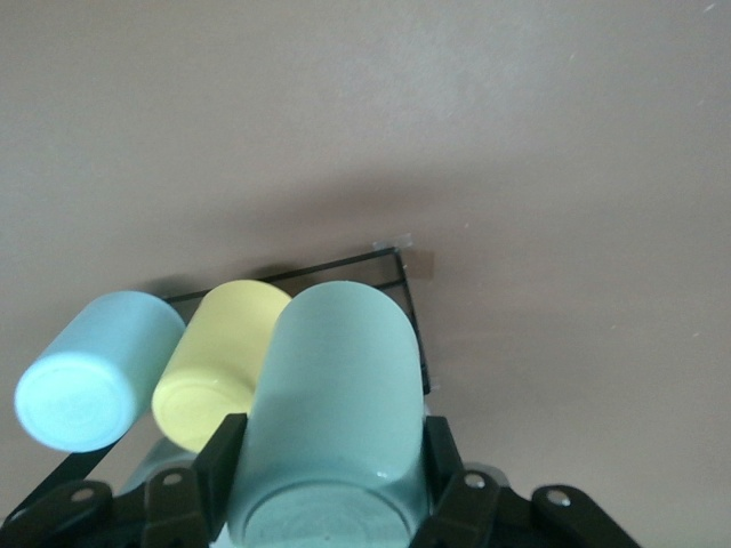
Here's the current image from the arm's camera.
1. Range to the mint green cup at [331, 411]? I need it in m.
roughly 0.123 meters
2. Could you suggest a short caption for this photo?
Pastel cups on a black wire rack
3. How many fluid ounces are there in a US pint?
There are 16 US fluid ounces in a US pint.
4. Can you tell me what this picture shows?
Pastel blue, yellow and mint green cups sit by a black wire rack against a plain wall, with black gripper fingers at the bottom of the view.
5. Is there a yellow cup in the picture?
Yes, there is a pale yellow cup.
